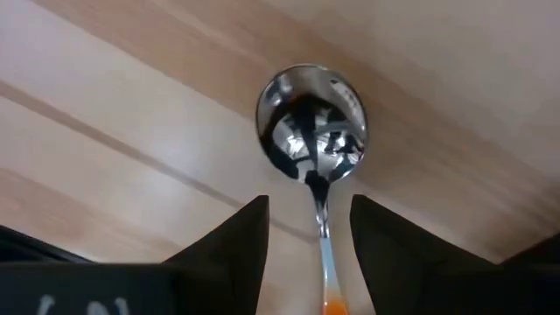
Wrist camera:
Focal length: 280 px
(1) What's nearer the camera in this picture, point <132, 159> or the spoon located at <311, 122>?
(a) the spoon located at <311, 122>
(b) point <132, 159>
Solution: a
